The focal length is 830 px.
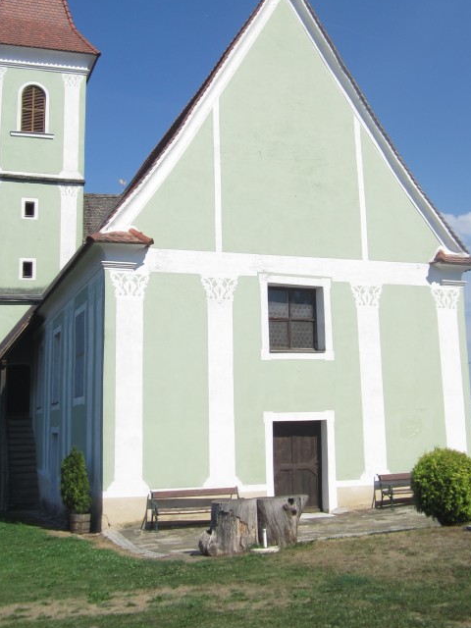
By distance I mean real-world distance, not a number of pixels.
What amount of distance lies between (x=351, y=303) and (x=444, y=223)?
3.44 meters

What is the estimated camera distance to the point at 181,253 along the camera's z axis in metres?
17.9

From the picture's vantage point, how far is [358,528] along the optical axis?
1538cm

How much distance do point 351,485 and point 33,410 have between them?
14.1m

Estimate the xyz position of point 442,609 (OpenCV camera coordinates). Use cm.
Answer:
(201, 286, 826)

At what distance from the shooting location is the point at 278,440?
60.6 feet

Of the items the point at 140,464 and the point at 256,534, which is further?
the point at 140,464

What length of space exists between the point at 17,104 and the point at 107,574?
20.6 metres

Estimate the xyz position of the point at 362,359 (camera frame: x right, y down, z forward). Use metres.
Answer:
(2.94, 1.04, 19.26)

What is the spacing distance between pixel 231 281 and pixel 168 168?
9.36 ft

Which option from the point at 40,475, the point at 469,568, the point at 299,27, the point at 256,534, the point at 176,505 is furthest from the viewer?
the point at 40,475

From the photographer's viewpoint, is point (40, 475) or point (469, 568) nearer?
point (469, 568)

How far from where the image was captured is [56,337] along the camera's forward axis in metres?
23.8

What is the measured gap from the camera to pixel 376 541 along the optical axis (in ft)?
41.5

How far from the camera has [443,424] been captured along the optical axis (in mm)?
19769

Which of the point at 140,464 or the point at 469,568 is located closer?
the point at 469,568

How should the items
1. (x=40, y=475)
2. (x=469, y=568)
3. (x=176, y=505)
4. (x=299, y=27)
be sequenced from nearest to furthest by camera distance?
(x=469, y=568) < (x=176, y=505) < (x=299, y=27) < (x=40, y=475)

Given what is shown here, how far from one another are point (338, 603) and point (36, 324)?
63.4ft

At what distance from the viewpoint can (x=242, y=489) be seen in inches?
698

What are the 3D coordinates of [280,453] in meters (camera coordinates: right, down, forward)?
(0.98, 3.06, 18.45)

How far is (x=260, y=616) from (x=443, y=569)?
2645mm

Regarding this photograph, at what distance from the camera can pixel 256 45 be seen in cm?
1946

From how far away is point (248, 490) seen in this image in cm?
1776
